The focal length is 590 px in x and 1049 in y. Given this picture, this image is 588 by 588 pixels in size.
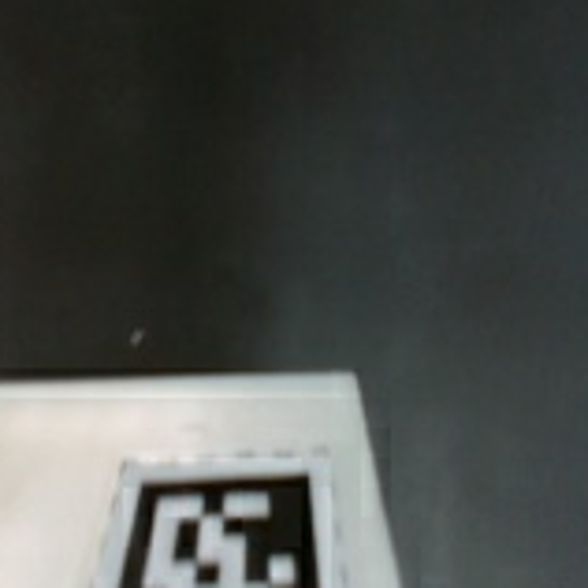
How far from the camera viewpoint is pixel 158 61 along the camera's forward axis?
126mm

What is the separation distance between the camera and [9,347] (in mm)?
134

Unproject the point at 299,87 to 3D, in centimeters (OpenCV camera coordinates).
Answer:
(0.1, -2.5, 13.0)

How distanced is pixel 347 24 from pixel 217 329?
4.8cm

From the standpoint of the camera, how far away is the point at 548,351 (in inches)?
5.74

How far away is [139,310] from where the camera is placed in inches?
5.32

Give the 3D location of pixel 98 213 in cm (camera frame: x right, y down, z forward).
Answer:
(-4.4, -1.0, 13.1)

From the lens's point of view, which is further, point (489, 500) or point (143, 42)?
point (489, 500)

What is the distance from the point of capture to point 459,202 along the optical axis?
0.137 m

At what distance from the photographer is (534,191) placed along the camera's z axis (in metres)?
0.139

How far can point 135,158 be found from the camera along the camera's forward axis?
129 mm

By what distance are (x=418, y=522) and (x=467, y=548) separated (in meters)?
0.014

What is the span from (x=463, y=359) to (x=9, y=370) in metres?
0.108

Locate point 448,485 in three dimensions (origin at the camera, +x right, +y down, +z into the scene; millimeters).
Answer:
(39, 27, 150)

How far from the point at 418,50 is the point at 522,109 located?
0.083ft

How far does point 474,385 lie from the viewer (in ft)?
0.477

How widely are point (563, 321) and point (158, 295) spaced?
9.7 centimetres

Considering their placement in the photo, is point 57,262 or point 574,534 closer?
point 57,262

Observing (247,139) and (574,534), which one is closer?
(247,139)

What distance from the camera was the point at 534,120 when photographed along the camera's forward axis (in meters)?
0.136

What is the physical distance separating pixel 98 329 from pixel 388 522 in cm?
7.7
